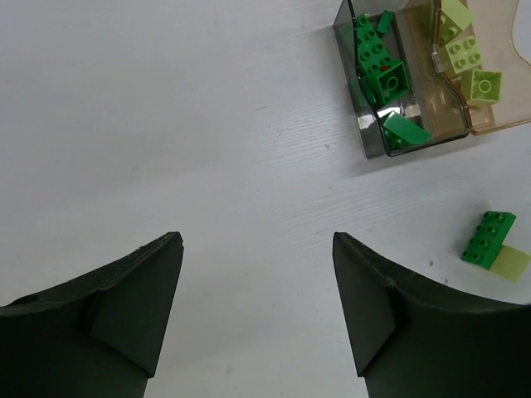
Tool tip moves 140 millimeters along its heading. Still short of the lego seen at (482, 252) afterwards? Answer yes or no.
No
Is the lego seen at (482, 252) on the left or right of the gripper as seen in the photo?
Right
